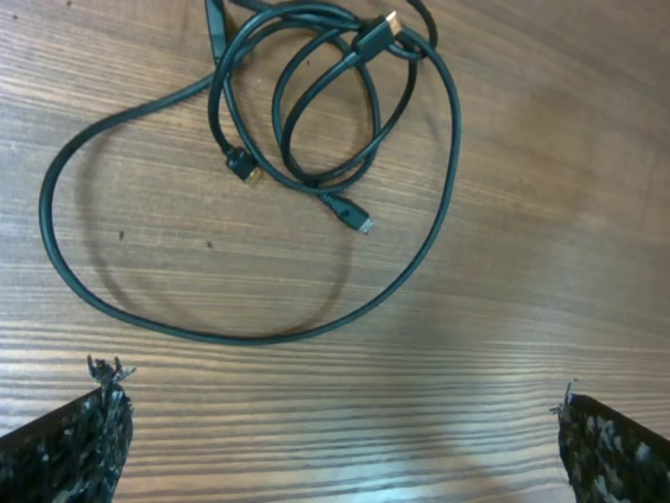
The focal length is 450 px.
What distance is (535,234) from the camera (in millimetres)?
409

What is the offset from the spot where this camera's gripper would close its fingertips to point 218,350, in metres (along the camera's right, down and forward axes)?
(-0.080, 0.031, 0.207)

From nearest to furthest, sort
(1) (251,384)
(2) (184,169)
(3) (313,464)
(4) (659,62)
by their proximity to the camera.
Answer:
(2) (184,169), (1) (251,384), (3) (313,464), (4) (659,62)

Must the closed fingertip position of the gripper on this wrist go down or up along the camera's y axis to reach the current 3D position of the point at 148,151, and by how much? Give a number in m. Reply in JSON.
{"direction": "up", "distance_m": 0.094}

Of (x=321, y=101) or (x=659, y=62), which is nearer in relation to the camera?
(x=321, y=101)

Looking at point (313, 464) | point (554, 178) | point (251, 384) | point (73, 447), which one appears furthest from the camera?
point (554, 178)

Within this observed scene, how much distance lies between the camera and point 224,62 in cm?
26.9

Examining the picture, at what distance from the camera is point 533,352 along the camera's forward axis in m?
0.420

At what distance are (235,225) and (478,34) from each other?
25.2 cm

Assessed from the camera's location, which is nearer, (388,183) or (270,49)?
(270,49)

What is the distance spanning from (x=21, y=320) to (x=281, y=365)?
0.156 m

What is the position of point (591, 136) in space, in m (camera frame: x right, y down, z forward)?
(0.249, -0.112, 0.429)

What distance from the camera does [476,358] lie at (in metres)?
0.392

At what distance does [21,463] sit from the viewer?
2.60 inches

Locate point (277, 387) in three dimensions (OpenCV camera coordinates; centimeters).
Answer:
(-4.1, 9.6, 32.1)

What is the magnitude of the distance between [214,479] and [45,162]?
0.225 m

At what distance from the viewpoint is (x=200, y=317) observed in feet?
0.970

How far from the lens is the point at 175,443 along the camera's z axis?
296 millimetres

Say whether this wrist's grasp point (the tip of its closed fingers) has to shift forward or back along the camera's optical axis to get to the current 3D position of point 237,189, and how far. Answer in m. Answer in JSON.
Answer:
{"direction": "forward", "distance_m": 0.203}

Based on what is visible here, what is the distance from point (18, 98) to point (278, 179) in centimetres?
14.7

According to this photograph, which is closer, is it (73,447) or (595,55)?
(73,447)

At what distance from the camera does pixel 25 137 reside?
0.251 metres

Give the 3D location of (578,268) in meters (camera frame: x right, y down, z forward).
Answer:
(0.241, 0.017, 0.436)

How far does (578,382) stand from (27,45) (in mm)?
522

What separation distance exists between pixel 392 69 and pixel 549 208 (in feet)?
0.652

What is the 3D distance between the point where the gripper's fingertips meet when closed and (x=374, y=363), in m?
0.263

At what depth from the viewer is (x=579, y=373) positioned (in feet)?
1.475
